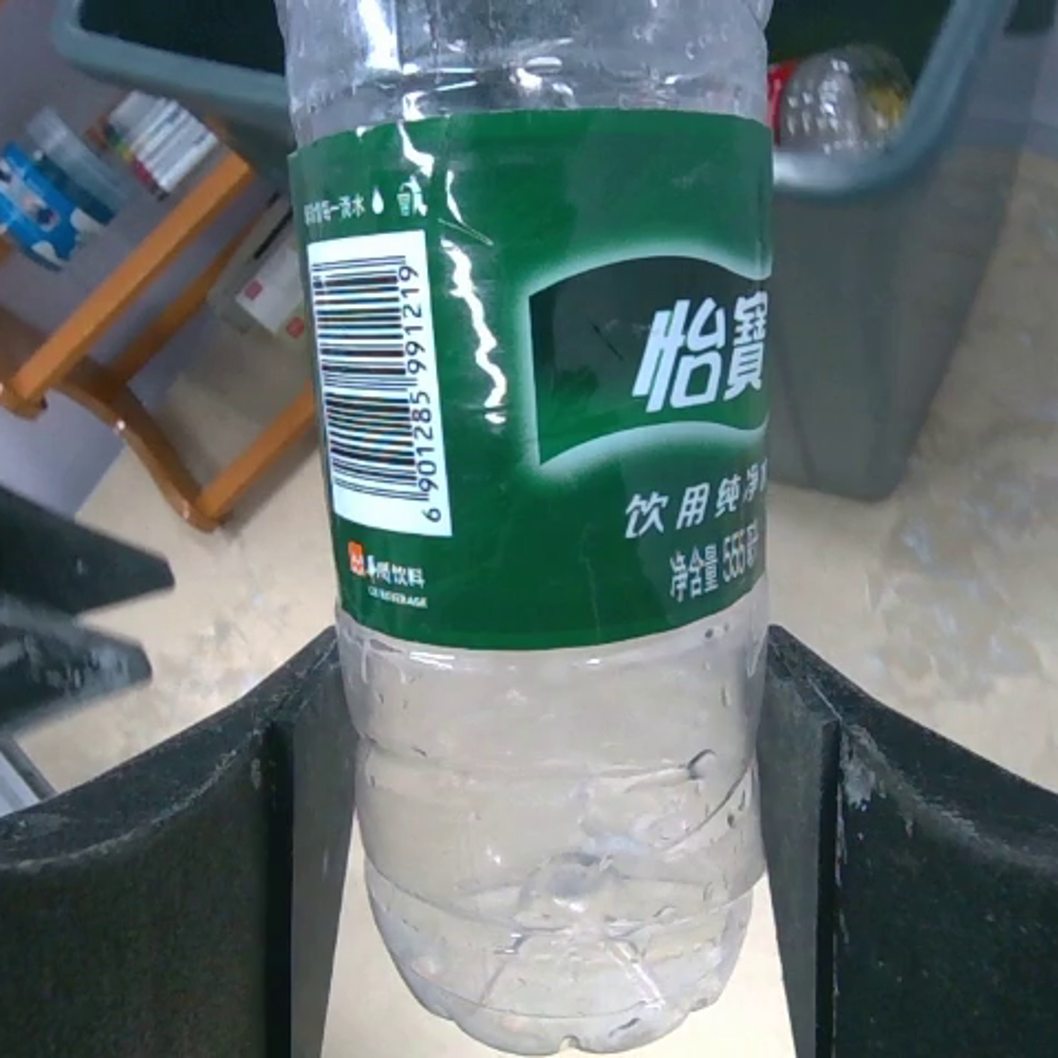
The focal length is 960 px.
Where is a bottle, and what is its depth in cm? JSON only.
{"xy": [534, 155], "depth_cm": 9.6}
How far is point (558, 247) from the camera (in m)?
0.098
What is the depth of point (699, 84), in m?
0.101
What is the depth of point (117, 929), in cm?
6.1
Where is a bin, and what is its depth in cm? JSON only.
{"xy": [891, 221], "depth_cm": 23.7}
